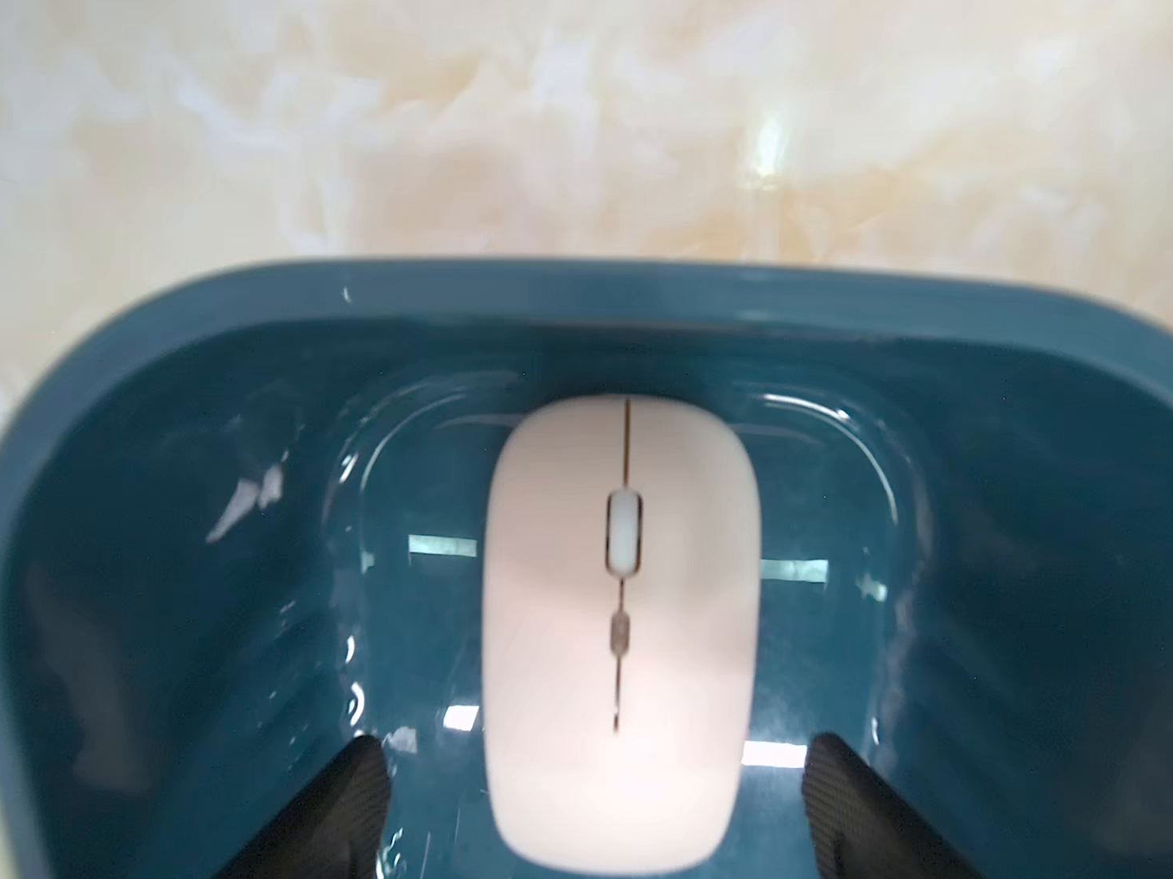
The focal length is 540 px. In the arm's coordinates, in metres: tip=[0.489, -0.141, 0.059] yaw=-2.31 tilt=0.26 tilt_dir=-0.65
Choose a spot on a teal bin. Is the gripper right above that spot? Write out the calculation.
Teal bin: at (1054, 598)
Spot straight below the gripper: (602, 719)
Gap right in the image ≈ 0.076 m
Gap up in the image ≈ 0.031 m
Image right, in the arm's axes = (cos(yaw), sin(yaw)) = (cos(-2.31), sin(-2.31)) = (-0.674, -0.739)
Image up, in the arm's axes = (-sin(yaw), cos(yaw)) = (0.739, -0.674)
Move = gap right × image right + gap up × image up = 0.076 × (-0.674, -0.739) + 0.031 × (0.739, -0.674) = (-0.028, -0.077) m
Goal = tip + move = (0.489, -0.141) + (-0.028, -0.077) = (0.461, -0.218) m
Distance to move = √((-0.028)² + (-0.077)²) = 0.082 m
Lined up (within 0.02 m)? 0.082 ≥ 0.02, so no
